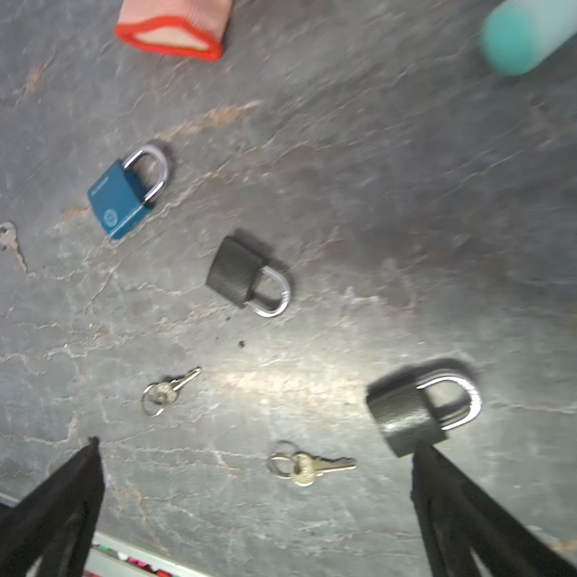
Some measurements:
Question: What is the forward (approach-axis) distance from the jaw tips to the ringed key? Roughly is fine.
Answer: Around 11 centimetres

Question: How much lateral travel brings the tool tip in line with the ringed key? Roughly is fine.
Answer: 6 centimetres to the left

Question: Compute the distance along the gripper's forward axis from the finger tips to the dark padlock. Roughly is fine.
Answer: Around 11 centimetres

